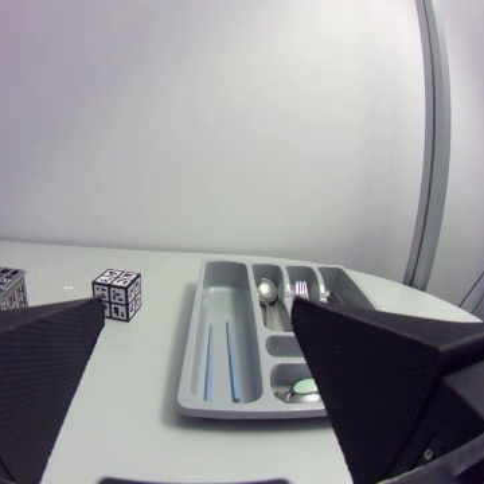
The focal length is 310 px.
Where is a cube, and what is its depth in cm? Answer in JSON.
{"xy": [116, 287], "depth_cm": 43.8}
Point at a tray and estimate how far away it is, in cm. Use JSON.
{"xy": [245, 363], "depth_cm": 35.5}
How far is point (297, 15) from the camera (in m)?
0.675
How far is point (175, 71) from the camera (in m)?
0.713
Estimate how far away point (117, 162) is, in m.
0.766
